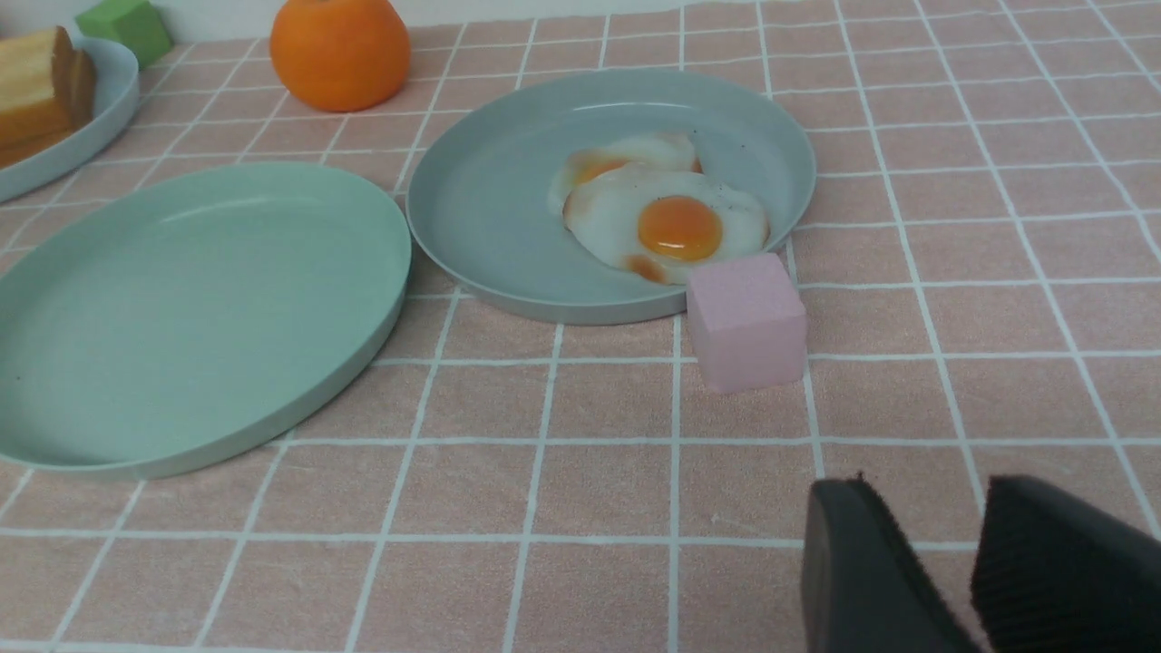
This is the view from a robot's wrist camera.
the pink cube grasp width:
4 centimeters
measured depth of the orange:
44 centimeters
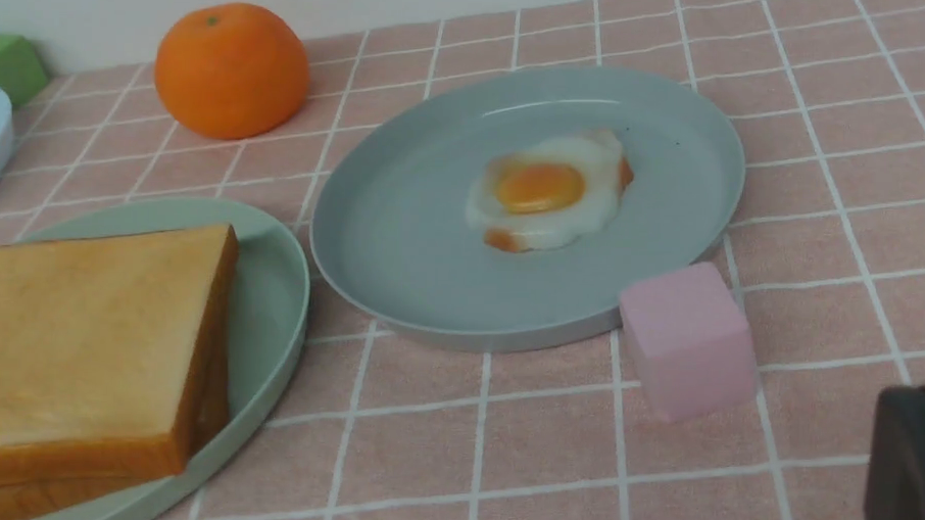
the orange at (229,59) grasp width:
8 centimeters
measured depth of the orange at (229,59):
46 centimeters
